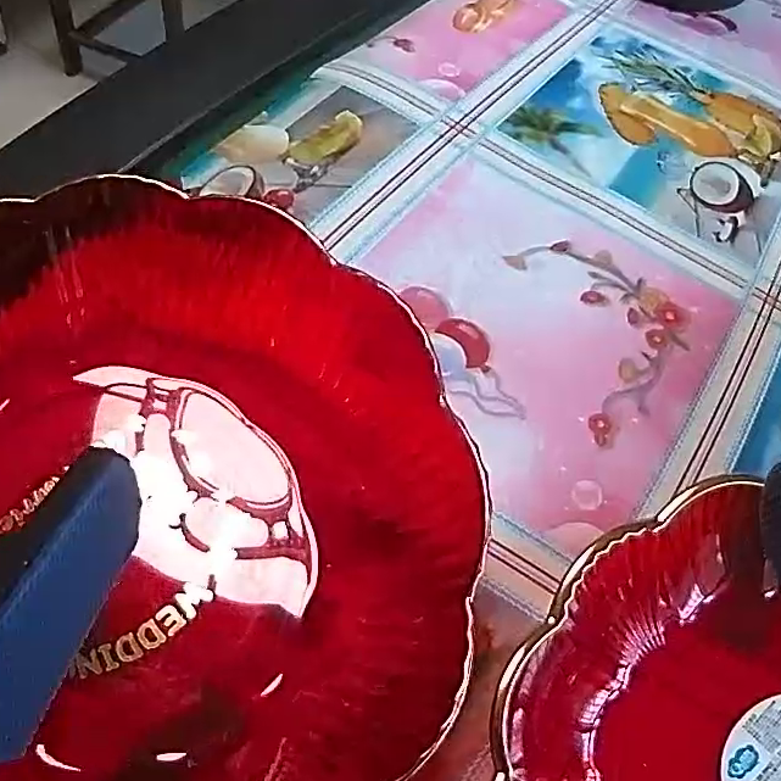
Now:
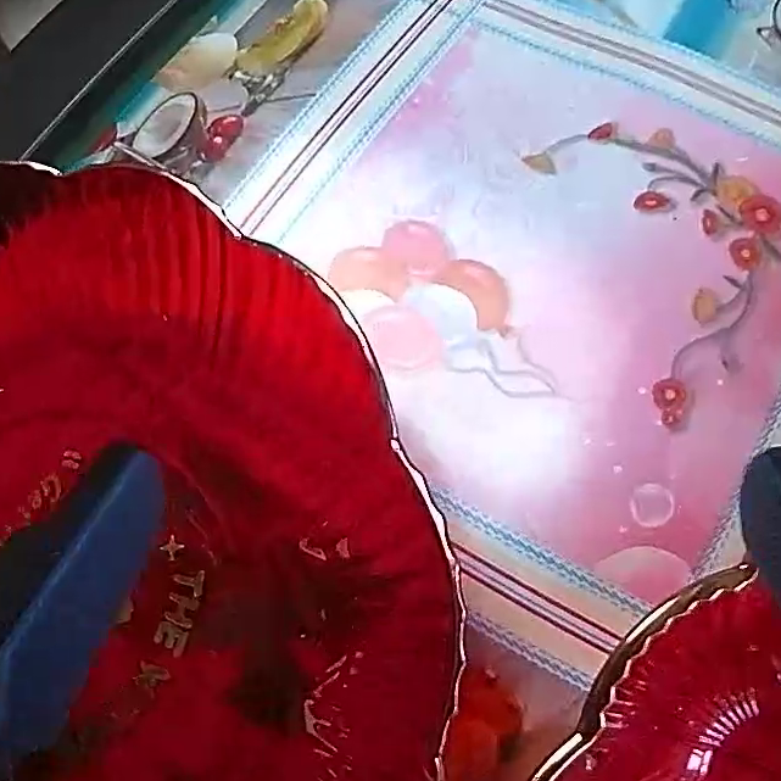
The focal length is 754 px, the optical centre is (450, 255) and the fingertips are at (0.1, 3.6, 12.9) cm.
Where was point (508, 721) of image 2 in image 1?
[482, 641]
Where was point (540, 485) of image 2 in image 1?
[509, 475]
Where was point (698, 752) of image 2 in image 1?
[623, 666]
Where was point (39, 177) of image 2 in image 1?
[158, 196]
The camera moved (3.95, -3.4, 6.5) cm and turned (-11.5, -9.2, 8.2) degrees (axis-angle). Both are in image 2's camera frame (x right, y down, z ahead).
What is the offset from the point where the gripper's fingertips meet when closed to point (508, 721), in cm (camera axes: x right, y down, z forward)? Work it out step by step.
In image 1: (482, 641)
Lens distortion: too large to triangulate
Estimated depth ≈ 13.2 cm
Right of the camera ≈ 1.2 cm
Down from the camera ≈ 9.5 cm
Offset = (right, down, depth) − fingertips = (1.2, 9.5, 13.2) − (0.1, 3.6, 12.9) = (1.1, 5.9, 0.3) cm
Is that point where the fingertips would close? no
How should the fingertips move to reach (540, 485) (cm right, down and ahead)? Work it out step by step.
In image 1: (509, 475)
Lens distortion: small
Without the rotation = (509, 475) rotated by (11.5, 9.2, -8.2) degrees = (649, 303)
Parallax in y = 303 − 485 = -182 px
Pixels from centre = 303 − 255 = 48 px
Depth = (focal length × move down − pixels from centre × move ahead) / parallax = (754 × (-3.4) − 48 × 6.5) / (-182) = (-2563.6 − 312) / (-182) = -2875.6 / (-182) = 15.8 cm
Right of the camera ≈ 2.0 cm
Down from the camera ≈ 5.0 cm
Offset = (right, down, depth) − fingertips = (2.0, 5.0, 15.8) − (0.1, 3.6, 12.9) = (1.9, 1.4, 2.9) cm
Is that point where the fingertips would close? no
